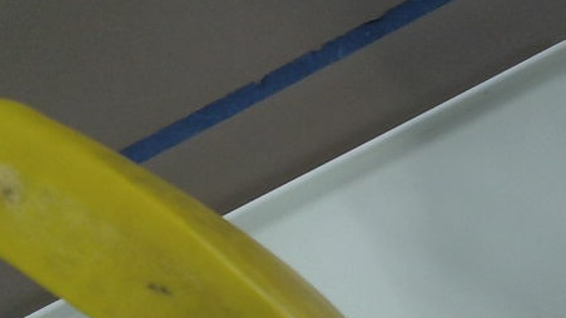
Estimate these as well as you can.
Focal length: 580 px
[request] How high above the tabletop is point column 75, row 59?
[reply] It's 0.0 in up.
